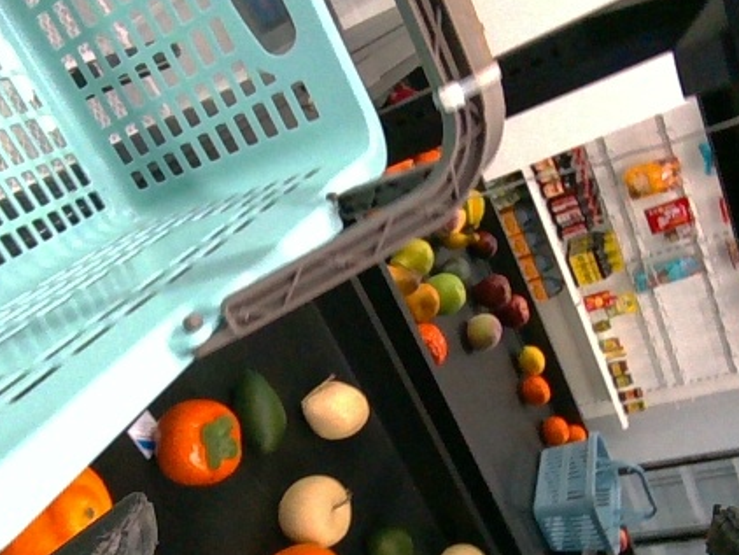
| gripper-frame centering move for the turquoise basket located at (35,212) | 21.1 cm left, 5.7 cm down |
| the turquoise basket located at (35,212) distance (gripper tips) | 40.4 cm |
